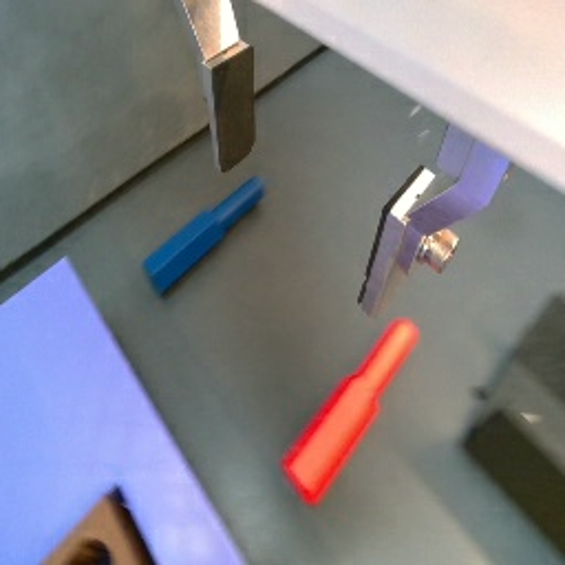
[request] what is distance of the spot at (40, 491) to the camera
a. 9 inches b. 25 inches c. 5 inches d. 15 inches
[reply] c
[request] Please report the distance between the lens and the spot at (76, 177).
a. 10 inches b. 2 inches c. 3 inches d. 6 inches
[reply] a
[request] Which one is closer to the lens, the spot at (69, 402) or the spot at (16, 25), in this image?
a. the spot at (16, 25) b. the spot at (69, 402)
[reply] b
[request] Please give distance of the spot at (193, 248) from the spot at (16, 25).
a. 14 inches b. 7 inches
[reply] b
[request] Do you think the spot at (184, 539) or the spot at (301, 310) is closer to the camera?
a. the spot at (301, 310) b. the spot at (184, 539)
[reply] b
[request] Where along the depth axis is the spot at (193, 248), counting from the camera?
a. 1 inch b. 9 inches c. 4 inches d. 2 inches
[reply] b
